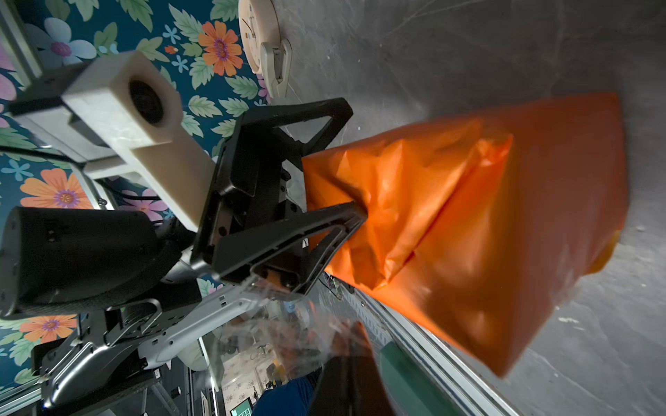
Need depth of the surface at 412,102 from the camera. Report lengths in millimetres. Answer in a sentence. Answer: The surface at 412,102 has a depth from the camera of 230 mm.
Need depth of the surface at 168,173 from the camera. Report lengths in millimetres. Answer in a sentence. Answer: The surface at 168,173 has a depth from the camera of 116 mm.
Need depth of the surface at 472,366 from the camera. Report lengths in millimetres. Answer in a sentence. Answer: The surface at 472,366 has a depth from the camera of 257 mm.
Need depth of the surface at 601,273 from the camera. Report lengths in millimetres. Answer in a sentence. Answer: The surface at 601,273 has a depth from the camera of 146 mm.
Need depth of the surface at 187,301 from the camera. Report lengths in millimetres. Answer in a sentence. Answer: The surface at 187,301 has a depth from the camera of 201 mm.
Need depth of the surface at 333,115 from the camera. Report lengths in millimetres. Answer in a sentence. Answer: The surface at 333,115 has a depth from the camera of 164 mm.
